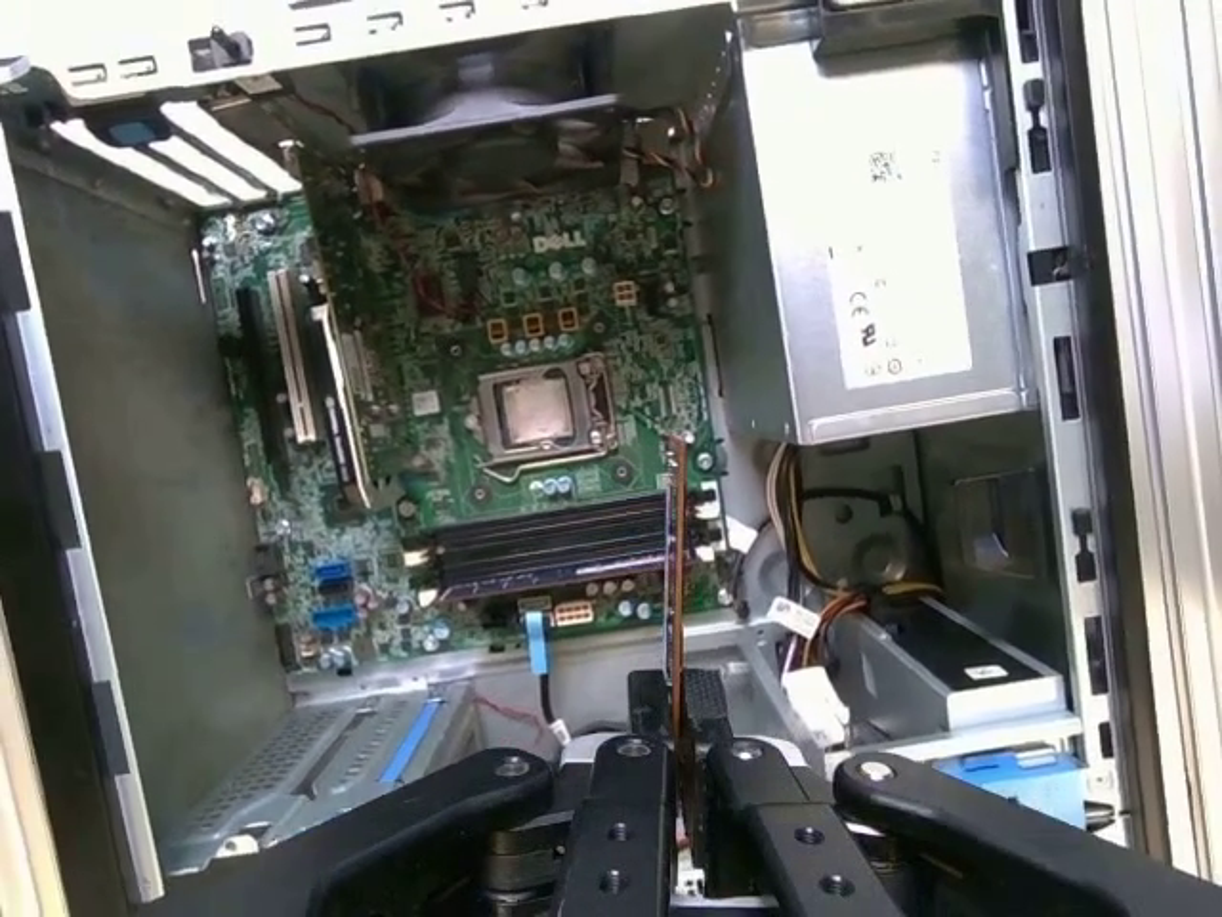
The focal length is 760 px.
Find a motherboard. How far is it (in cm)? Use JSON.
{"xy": [464, 386], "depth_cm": 39.1}
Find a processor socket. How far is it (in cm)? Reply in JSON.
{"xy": [545, 415], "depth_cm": 38.7}
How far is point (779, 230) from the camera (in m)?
0.245
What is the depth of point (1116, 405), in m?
0.235
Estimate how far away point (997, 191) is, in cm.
24.4
